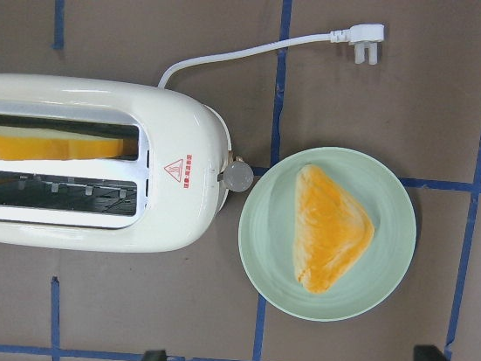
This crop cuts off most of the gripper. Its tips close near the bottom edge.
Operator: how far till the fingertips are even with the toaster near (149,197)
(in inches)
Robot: about 6.1 inches
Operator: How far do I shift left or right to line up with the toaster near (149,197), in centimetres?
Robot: left 9.5 centimetres
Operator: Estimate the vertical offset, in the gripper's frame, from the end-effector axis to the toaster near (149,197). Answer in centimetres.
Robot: up 5.4 centimetres
